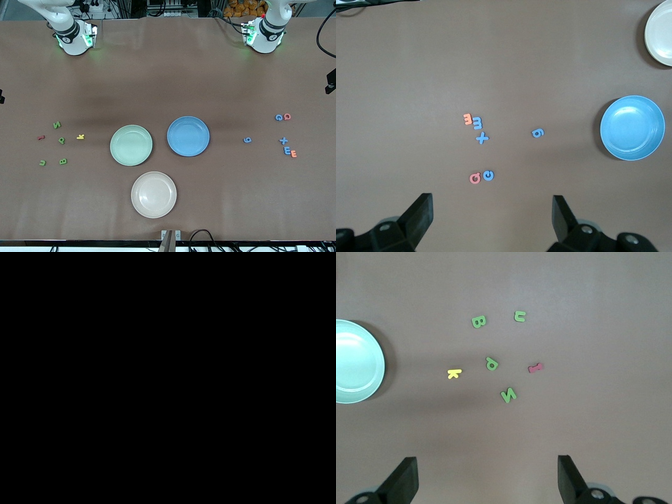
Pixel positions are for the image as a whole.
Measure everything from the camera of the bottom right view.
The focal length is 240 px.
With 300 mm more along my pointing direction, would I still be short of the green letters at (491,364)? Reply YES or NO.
YES.
